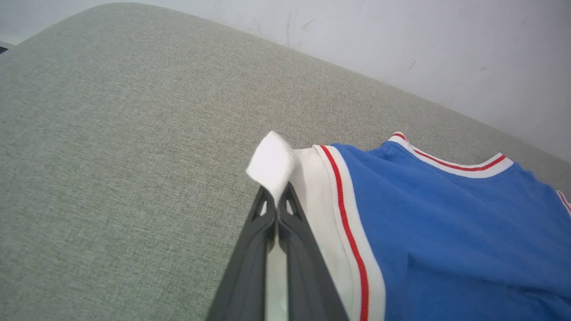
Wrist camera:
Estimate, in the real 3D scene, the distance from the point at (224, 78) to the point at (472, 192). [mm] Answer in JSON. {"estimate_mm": 281}
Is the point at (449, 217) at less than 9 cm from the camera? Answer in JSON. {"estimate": false}
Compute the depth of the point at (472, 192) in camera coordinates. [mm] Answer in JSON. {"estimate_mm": 210}
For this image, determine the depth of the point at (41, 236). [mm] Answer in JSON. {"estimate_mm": 126}
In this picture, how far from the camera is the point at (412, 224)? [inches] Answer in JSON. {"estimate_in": 6.7}
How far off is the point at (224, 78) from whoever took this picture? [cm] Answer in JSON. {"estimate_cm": 24.5}
